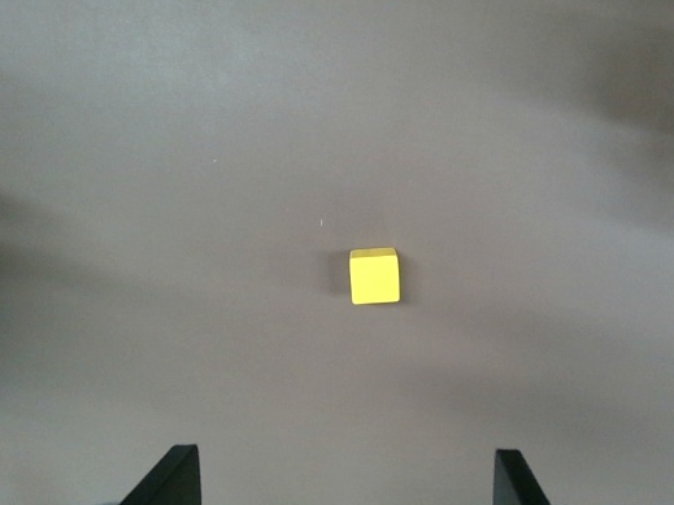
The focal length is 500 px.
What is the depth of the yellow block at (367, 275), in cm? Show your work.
Real size: about 4.8 cm
Opposite edges: (351, 277), (398, 274)
Size in the image = sqrt((398 - 351)^2 + (277 - 274)^2) = 47 px
Distance from the camera = focal length * real size / size in the image = 500 * 4.8 / 47 = 51.1 cm
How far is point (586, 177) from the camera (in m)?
0.54
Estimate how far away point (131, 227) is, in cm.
55.2
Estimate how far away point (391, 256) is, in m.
0.52
